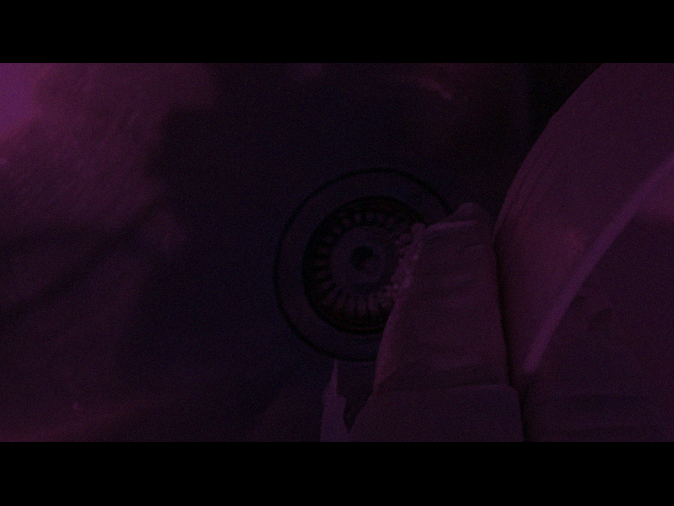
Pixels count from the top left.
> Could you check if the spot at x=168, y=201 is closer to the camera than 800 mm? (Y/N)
Y
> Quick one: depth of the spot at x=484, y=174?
471 mm
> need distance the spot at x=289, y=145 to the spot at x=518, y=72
143 mm
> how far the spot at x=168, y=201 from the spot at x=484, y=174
186 mm
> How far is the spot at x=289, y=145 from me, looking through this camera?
438 mm
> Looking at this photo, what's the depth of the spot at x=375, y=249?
467 mm
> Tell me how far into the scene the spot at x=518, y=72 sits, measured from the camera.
454 mm
